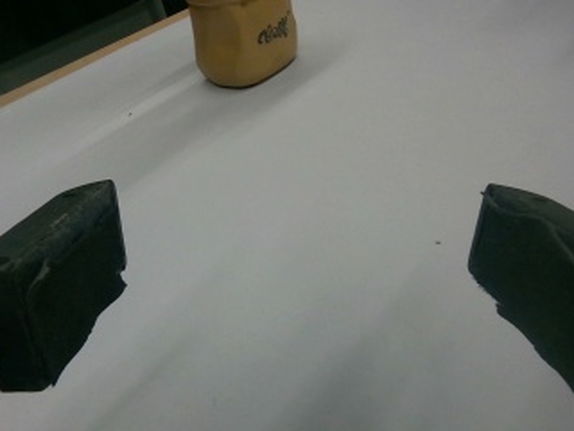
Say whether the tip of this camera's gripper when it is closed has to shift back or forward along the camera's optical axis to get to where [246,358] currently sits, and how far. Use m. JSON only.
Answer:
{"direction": "forward", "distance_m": 0.035}

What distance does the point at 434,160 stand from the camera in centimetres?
20.8

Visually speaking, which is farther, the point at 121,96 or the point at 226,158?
the point at 121,96

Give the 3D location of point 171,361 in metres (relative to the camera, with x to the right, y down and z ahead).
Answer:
(-0.044, 0.055, 0.145)

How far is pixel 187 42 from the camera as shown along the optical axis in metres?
0.401

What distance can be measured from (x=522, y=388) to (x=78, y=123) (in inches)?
12.90

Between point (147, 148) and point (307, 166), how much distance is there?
0.374ft

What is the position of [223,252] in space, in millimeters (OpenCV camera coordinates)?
(-30, 17, 182)

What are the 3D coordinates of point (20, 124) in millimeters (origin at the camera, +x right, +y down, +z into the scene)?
(-227, -77, 319)

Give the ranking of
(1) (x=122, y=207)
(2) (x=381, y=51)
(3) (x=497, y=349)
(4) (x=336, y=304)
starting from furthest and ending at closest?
(2) (x=381, y=51) → (1) (x=122, y=207) → (4) (x=336, y=304) → (3) (x=497, y=349)

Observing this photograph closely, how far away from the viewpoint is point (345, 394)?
12.9 centimetres

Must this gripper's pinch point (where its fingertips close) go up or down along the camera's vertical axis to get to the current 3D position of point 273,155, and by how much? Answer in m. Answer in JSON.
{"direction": "up", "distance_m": 0.031}

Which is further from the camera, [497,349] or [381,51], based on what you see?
[381,51]

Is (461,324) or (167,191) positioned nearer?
(461,324)

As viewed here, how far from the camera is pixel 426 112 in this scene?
0.242m

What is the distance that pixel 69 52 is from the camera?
4.994 ft

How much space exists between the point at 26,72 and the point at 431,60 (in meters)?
1.651

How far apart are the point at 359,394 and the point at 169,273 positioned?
9.7 cm

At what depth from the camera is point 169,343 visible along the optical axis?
0.495 ft

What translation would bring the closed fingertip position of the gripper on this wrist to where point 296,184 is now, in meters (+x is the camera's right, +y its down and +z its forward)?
(0.005, -0.012, 0.102)

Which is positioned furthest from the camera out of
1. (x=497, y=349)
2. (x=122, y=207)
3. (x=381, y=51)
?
(x=381, y=51)

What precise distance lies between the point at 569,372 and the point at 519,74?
242 millimetres

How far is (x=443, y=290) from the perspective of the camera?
0.153 m

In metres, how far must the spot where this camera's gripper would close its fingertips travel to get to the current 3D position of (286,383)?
0.068

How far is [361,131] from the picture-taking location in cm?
23.7

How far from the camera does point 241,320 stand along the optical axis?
0.154 metres

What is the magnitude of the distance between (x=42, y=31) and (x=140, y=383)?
5.736ft
